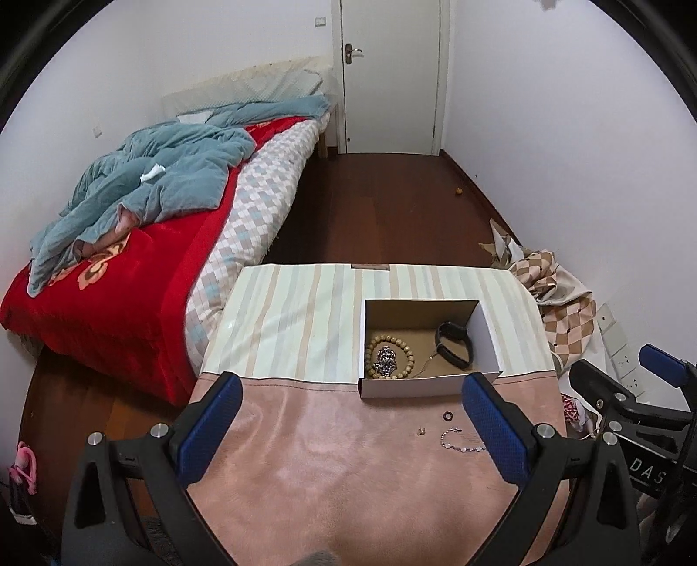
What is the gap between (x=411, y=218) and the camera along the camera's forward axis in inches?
55.21

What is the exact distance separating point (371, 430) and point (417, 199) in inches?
59.60

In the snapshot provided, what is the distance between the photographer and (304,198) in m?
1.574

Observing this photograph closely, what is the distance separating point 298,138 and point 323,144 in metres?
1.034

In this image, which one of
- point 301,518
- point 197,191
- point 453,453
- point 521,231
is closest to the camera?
point 301,518

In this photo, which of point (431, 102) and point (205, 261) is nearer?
point (205, 261)

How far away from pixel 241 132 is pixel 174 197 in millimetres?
443

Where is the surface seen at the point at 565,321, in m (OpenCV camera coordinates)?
(0.688, 0.085, 0.651)

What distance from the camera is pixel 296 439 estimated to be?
300mm

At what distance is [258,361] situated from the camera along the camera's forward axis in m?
0.373

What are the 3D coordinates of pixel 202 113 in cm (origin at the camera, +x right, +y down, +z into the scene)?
(-118.9, -145.0, 151.7)

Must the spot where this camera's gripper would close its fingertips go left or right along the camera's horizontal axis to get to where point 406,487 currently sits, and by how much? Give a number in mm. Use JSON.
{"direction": "right", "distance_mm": 66}

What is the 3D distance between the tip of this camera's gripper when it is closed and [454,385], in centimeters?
22.8

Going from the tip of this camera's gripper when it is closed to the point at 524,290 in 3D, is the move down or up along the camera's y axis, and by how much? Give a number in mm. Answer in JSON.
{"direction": "up", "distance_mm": 45}

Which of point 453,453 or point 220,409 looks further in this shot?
point 453,453

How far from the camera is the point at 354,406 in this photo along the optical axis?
33.1 centimetres

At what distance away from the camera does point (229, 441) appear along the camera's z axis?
0.289m

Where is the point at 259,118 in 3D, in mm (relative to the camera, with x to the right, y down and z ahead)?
(-596, -1148, 1382)

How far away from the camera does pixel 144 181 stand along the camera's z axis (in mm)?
591

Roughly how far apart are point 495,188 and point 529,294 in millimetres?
1194

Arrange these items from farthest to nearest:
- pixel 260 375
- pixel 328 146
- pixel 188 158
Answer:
pixel 328 146 → pixel 188 158 → pixel 260 375

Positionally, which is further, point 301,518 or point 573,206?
point 573,206

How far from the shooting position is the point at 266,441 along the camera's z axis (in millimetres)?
294

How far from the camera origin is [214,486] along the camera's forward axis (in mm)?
244

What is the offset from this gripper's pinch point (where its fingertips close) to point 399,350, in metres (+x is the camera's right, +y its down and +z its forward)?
(0.072, 0.047, 0.254)

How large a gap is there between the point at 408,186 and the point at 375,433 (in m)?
1.671

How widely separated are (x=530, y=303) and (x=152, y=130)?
1.485 meters
